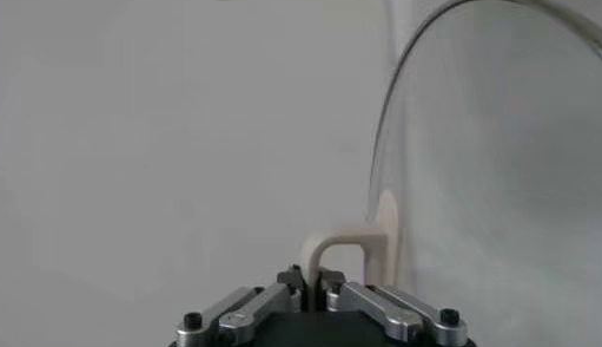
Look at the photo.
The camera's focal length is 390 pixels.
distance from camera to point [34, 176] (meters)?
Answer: 0.491 m, roughly.
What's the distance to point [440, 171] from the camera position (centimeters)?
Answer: Looks like 39.5 cm.
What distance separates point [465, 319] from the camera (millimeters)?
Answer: Maybe 367 mm.
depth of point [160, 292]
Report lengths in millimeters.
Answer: It's 516 mm away.
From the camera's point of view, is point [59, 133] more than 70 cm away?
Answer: No
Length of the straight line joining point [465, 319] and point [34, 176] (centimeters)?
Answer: I'd say 53.7 cm.
